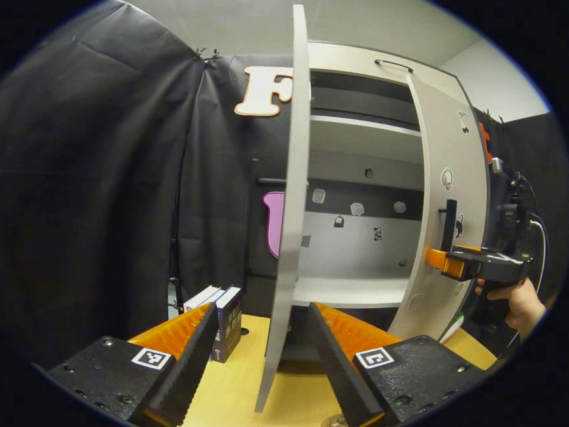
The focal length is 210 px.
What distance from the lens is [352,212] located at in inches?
26.31

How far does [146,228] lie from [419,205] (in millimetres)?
943

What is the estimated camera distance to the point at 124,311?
45.1 centimetres

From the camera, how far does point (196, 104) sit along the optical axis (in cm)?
66.3

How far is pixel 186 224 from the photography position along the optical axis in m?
0.68

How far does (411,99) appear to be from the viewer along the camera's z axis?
1.497ft

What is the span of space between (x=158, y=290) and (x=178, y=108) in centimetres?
74.9

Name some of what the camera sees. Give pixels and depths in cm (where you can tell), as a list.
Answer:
- wooden table (297, 400)
- round coaster (335, 423)
- cabinet (362, 172): 66.6 cm

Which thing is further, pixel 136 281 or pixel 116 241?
pixel 136 281

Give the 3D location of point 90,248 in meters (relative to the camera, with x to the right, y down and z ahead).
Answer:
(-0.488, 0.103, 0.350)

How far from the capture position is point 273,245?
0.74 metres

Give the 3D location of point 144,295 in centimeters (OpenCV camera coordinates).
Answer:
(-47.2, 32.4, 54.6)

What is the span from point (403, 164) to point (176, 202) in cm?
82.9

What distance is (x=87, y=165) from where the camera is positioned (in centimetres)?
31.5

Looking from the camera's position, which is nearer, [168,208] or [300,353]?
[300,353]

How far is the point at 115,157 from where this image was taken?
39.6cm

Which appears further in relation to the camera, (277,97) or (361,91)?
(277,97)

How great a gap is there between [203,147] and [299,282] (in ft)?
2.01
